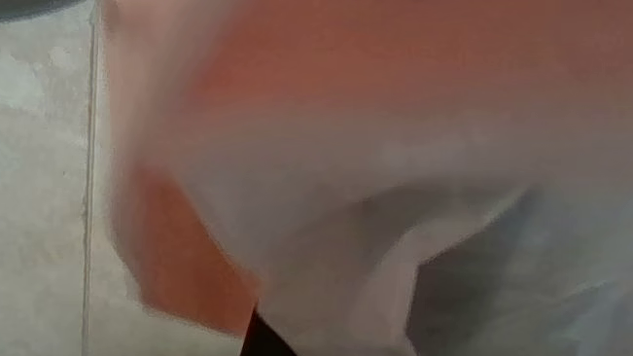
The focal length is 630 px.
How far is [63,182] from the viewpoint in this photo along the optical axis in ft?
1.293

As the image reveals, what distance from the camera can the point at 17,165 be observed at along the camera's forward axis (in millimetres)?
384

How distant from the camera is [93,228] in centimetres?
41.8

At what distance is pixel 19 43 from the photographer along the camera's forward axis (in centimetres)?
33.8

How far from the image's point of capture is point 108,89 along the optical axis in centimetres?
35.9

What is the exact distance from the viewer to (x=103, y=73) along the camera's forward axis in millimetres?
354
